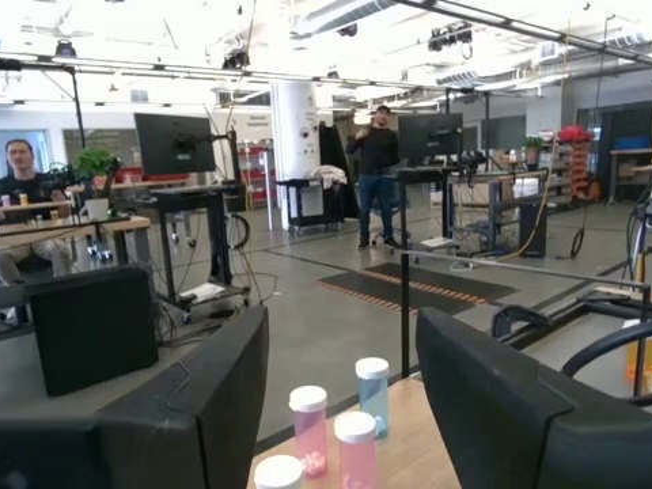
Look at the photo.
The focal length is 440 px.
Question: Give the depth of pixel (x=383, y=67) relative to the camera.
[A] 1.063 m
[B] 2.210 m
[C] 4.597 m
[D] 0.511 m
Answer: C

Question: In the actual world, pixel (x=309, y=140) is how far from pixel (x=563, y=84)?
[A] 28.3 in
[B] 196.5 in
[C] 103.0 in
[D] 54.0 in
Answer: C

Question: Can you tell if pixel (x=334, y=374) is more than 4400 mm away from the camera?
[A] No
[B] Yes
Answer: A

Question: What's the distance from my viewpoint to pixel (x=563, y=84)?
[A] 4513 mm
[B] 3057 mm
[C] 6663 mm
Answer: A

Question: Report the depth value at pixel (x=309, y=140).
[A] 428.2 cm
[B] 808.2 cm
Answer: A

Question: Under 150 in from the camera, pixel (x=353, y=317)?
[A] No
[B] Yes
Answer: B

